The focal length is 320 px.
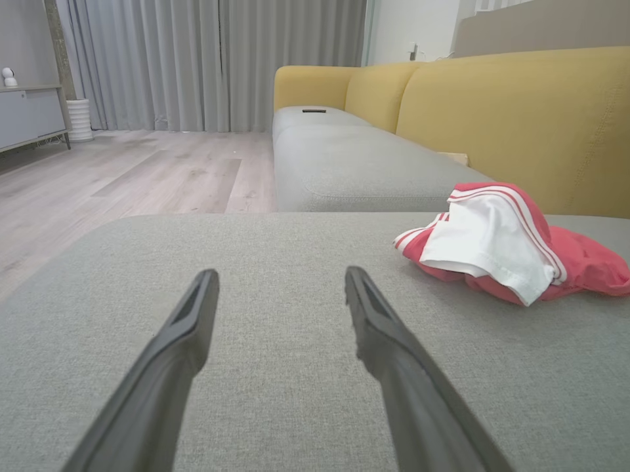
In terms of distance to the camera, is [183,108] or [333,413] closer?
[333,413]

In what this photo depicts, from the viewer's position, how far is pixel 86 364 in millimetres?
221

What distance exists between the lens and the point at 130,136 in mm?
3151

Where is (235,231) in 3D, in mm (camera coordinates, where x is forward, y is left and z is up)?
(436, 110, 6)

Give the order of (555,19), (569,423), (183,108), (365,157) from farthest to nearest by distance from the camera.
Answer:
(183,108) > (555,19) > (365,157) > (569,423)

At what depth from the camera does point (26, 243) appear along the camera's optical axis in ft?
3.539

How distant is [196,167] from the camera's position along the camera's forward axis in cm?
218.0

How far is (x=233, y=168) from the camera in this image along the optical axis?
2.198 m

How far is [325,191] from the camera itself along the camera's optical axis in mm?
756

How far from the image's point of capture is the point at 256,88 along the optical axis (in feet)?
11.847

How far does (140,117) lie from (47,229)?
2862 mm

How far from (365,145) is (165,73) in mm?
3267

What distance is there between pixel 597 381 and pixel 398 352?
278 mm

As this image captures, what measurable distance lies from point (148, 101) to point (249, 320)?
13.207 feet

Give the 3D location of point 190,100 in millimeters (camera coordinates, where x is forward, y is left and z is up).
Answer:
(3544, 1411, 1545)

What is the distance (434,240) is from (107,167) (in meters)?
2.357

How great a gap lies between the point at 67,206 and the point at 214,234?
1444 mm

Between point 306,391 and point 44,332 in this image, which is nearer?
point 306,391

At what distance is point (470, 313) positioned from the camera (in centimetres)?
30.4

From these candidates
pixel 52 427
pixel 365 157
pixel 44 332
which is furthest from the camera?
pixel 365 157

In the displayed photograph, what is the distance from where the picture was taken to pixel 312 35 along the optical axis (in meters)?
3.484

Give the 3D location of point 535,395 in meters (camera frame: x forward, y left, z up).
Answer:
(0.237, -0.158, -0.115)
